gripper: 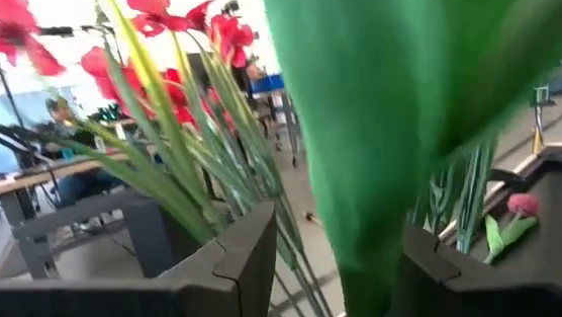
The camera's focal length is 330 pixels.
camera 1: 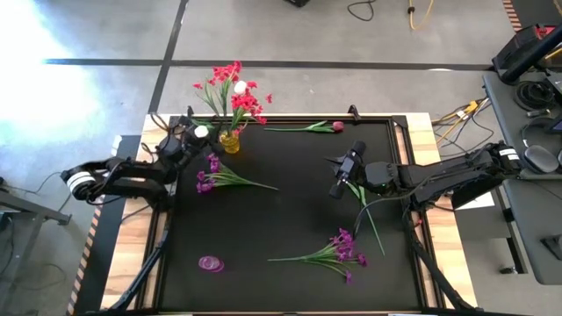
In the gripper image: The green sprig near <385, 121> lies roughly 59 mm from the fingertips.
